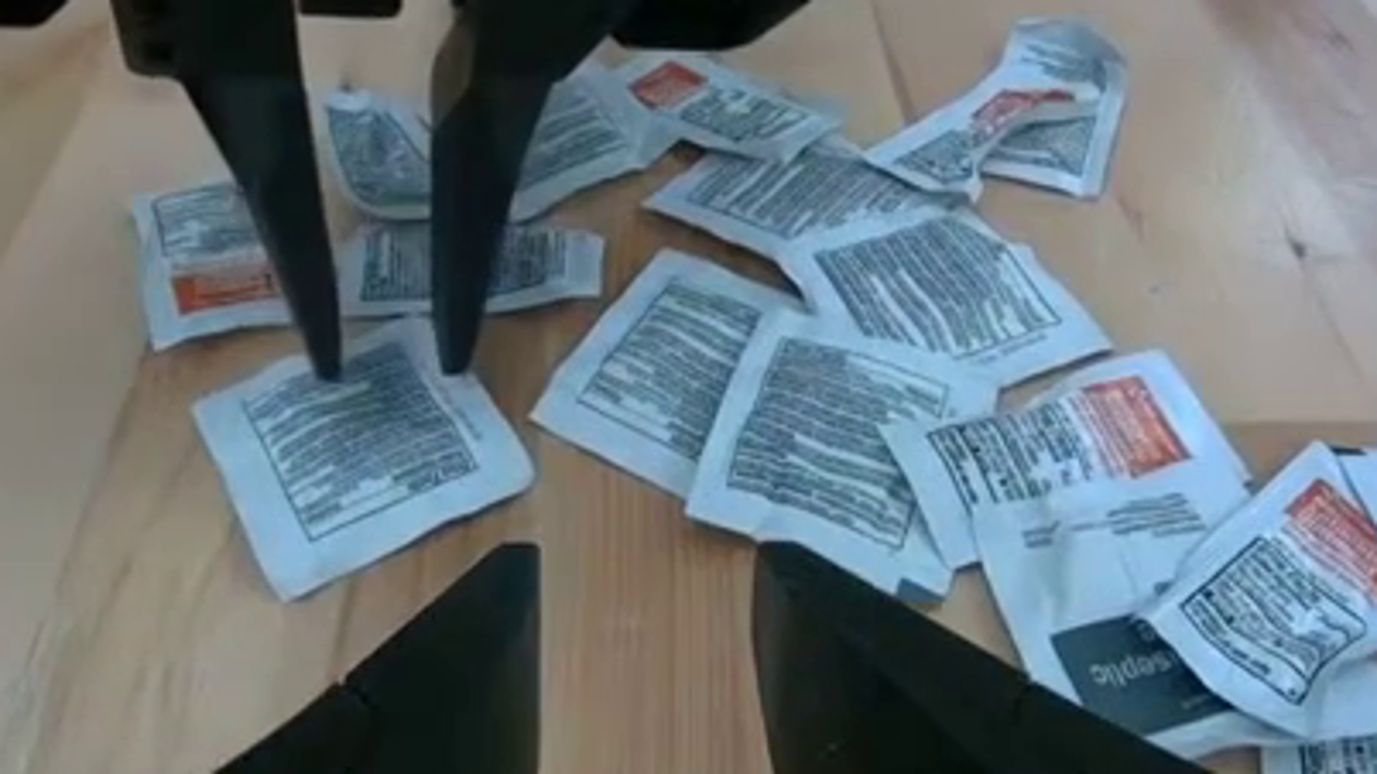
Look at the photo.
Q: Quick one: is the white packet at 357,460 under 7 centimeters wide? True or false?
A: True
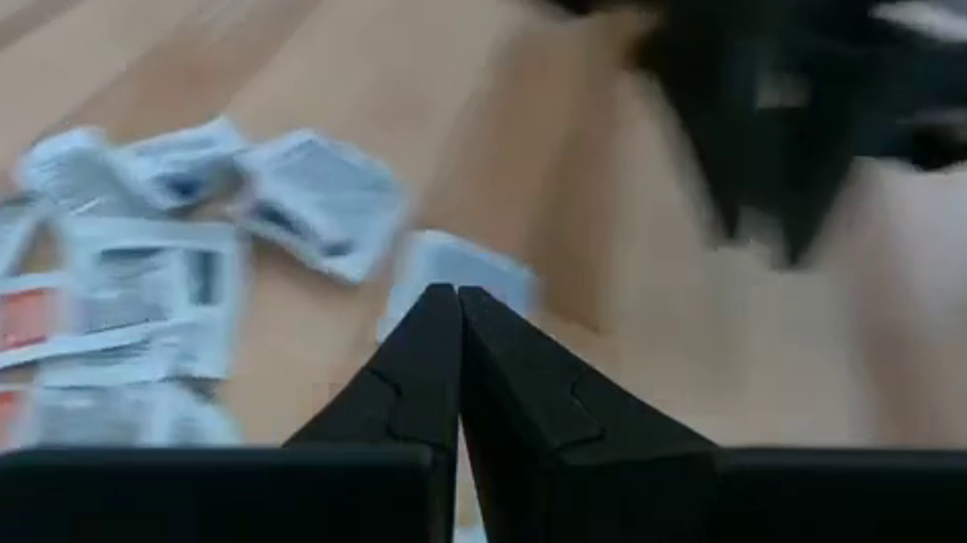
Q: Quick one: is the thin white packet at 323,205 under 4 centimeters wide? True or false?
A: False
